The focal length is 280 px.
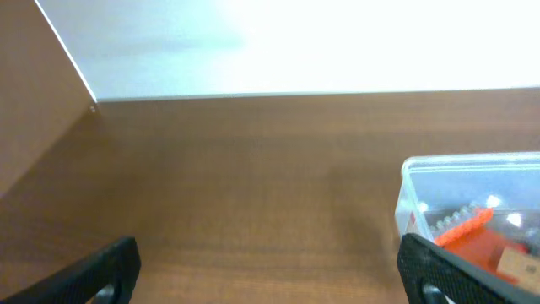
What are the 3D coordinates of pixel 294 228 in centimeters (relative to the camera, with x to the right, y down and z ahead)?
(3.3, 10.7, 39.0)

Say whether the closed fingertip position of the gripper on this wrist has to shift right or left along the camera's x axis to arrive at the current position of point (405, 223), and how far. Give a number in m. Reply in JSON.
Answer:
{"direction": "right", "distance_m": 0.163}

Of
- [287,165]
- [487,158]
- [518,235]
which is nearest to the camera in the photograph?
[487,158]

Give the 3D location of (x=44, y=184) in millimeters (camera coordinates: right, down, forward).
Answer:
(-428, 60, 512)

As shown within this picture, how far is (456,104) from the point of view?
552 mm

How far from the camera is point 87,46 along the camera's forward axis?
62.2 cm

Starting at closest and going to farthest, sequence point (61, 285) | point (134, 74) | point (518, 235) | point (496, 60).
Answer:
1. point (61, 285)
2. point (518, 235)
3. point (496, 60)
4. point (134, 74)

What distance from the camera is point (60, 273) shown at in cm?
6.7

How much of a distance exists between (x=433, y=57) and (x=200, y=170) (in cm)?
51.5

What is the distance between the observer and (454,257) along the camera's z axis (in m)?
0.073

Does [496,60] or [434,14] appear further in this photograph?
[496,60]

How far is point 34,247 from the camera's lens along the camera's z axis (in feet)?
1.355

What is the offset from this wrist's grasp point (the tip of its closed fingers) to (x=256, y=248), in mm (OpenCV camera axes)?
(-19, 97, 279)

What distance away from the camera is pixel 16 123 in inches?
20.97

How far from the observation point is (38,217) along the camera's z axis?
0.455 meters

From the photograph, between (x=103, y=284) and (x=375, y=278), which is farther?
(x=375, y=278)

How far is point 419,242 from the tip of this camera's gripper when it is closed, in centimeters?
4.9

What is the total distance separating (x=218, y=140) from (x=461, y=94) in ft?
1.699

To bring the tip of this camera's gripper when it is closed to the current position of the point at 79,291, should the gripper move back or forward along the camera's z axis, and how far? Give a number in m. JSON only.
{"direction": "back", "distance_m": 0.028}

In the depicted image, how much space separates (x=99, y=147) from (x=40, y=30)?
0.277 metres

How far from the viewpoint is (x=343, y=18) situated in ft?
1.714

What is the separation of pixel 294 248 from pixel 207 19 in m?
0.467

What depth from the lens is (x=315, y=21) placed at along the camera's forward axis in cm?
53.3

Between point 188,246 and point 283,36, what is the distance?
43.2 cm

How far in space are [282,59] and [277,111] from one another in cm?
11.1

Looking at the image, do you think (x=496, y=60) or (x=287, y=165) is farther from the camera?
(x=496, y=60)

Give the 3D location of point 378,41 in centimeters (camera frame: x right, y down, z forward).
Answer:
(21.5, -22.2, 54.5)
